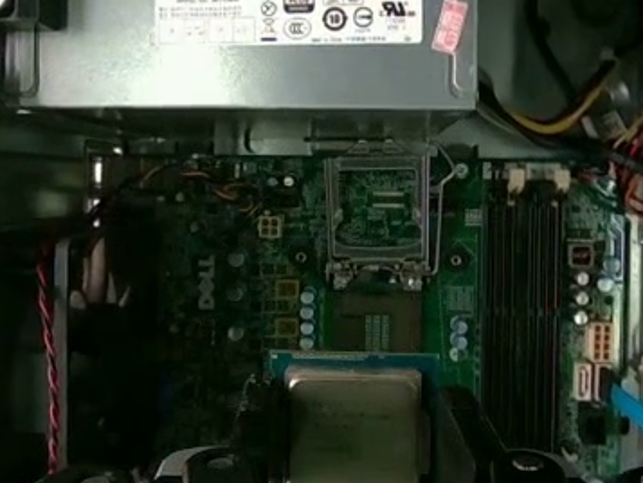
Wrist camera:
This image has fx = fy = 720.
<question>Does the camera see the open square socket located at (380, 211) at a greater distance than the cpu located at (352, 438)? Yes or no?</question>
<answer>yes</answer>
